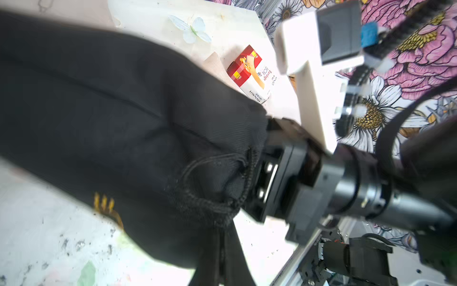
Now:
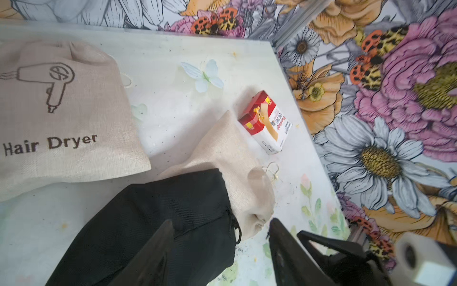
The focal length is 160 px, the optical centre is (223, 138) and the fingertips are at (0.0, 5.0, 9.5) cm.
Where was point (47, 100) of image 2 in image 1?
[38, 2]
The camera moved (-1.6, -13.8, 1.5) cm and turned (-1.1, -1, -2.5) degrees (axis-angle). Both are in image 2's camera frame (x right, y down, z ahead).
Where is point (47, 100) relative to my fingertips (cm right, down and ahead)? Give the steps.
Match in image 1: (38, 2)
Lens distortion: small
With the camera's turn undone = (38, 2) rotated by (1.1, 1, 2.5) degrees = (47, -9)
Shift in y = -9 - 100 = -109 px
Pixels from centre = -9 - 138 = -147 px
Depth = (focal length * move down - pixels from centre * move ahead) / shift = (160 * (-13.8) - (-147) * 1.5) / (-109) = (-2208 - (-220.5)) / (-109) = -1987.5 / (-109) = 18.2 cm
Right of the camera ≈ -20.0 cm
Down from the camera ≈ -4.0 cm
From the fingertips = (right, down, depth) - fingertips = (-20.0, -4.0, 18.2) - (0.0, 5.0, 9.5) = (-20.0, -9.0, 8.7) cm
Between the fingers? no
